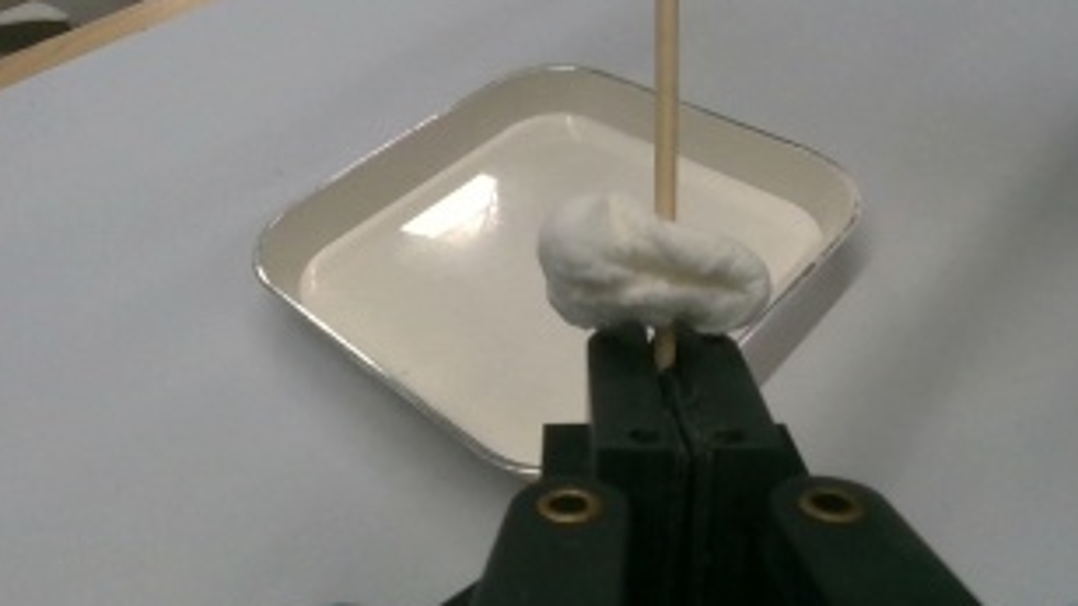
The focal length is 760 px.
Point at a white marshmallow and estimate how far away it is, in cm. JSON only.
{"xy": [656, 274], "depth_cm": 10.1}
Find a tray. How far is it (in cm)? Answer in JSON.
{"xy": [400, 257], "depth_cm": 25.5}
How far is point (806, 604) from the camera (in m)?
0.062
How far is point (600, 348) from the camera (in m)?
0.105
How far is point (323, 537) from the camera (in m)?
0.188
